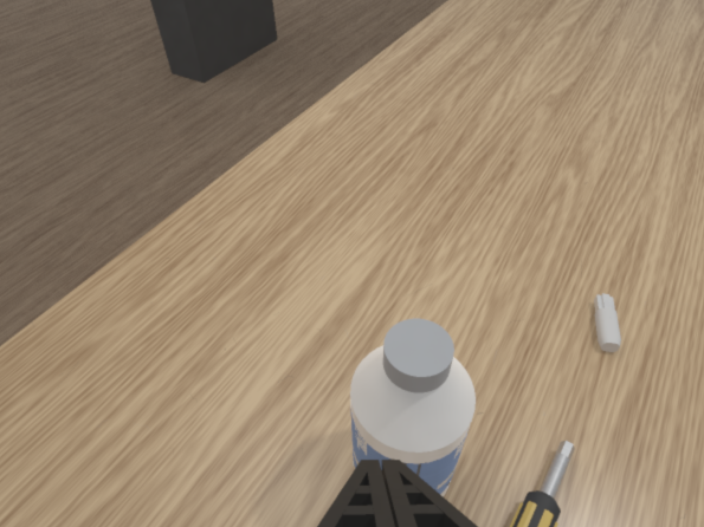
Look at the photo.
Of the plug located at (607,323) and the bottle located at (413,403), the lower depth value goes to the bottle.
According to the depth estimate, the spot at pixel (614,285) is 0.397 m from the camera.
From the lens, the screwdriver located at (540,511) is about 0.261 m away.
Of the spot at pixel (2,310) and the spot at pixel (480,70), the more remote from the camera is the spot at pixel (2,310).
